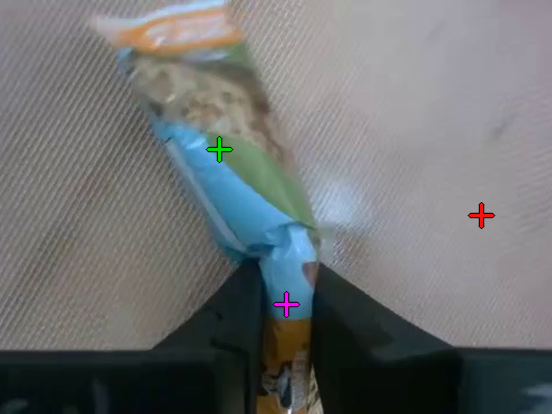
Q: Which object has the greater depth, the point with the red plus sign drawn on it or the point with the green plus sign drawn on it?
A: point with the red plus sign drawn on it
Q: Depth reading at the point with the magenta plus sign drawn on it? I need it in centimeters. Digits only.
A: 9.0
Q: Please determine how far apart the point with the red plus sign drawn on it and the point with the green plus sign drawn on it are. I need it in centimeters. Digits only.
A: 9.6
